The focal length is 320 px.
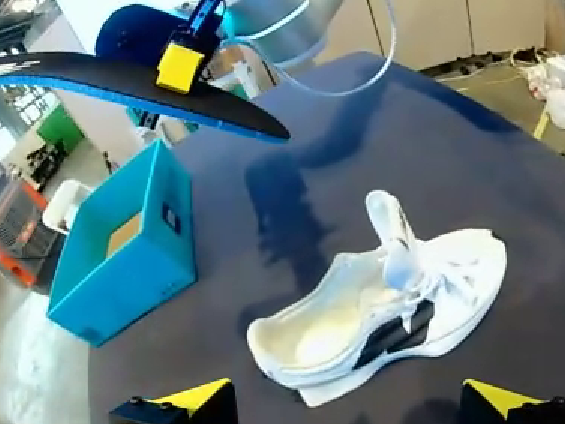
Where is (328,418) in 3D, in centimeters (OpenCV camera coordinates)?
(4.2, 22.1, 28.6)

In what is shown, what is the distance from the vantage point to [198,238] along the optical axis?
60.9cm

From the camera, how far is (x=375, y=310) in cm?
23.9

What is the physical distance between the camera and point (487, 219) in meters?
0.363

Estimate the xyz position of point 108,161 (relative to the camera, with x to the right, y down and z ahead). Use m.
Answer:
(-1.576, -0.507, 2.529)

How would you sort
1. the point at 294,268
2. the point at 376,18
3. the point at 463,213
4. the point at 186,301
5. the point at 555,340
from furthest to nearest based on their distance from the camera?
the point at 376,18 → the point at 186,301 → the point at 294,268 → the point at 463,213 → the point at 555,340

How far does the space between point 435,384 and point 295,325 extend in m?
0.159

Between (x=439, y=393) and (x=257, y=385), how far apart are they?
219mm

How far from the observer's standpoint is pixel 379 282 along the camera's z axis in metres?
0.303

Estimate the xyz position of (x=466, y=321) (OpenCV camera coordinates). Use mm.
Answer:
(183, 107, 265)

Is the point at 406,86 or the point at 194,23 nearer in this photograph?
the point at 194,23

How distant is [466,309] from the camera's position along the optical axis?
0.261 m

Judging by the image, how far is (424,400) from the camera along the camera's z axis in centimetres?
25.4

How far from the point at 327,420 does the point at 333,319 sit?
116 millimetres

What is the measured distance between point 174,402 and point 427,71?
272.3cm

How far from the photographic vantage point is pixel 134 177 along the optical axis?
2.484ft

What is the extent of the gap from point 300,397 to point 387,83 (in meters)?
0.738

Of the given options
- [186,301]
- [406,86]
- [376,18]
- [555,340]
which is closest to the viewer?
[555,340]

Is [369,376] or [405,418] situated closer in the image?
[405,418]

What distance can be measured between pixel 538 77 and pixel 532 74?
0.255ft

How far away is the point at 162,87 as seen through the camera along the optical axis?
170 millimetres

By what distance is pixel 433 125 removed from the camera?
0.549 metres

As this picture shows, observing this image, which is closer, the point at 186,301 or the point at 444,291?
the point at 444,291
